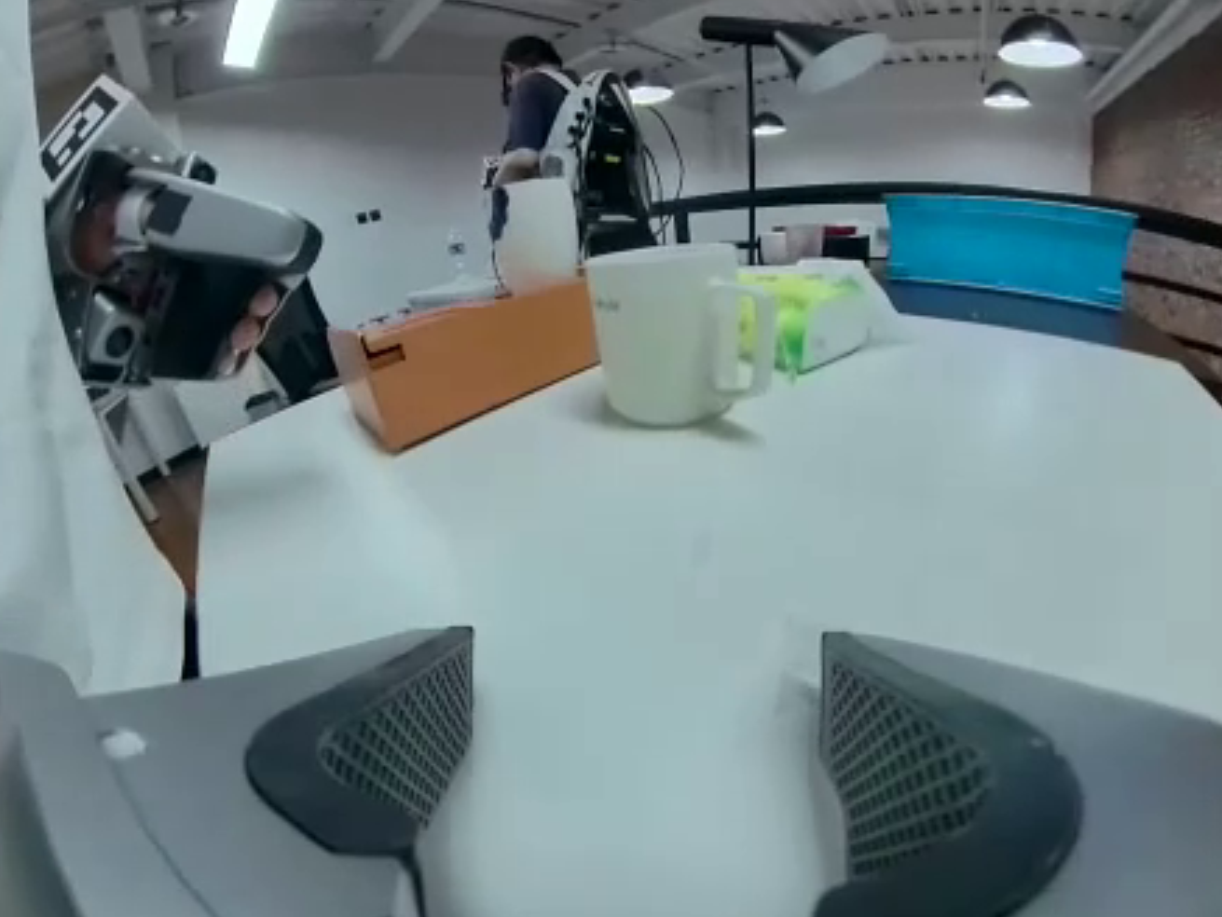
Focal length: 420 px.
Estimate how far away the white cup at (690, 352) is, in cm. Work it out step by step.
Real span: about 9.7 cm
Edge pixels: (675, 247), (700, 419)
Apparent span = sqrt((700 - 675)^2 + (419 - 247)^2) = 174 px
Depth = focal length * real span / apparent span = 420 * 9.7 / 174 = 23.4 cm
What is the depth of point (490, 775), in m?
0.090
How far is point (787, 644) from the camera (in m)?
0.117
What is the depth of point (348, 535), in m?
0.191
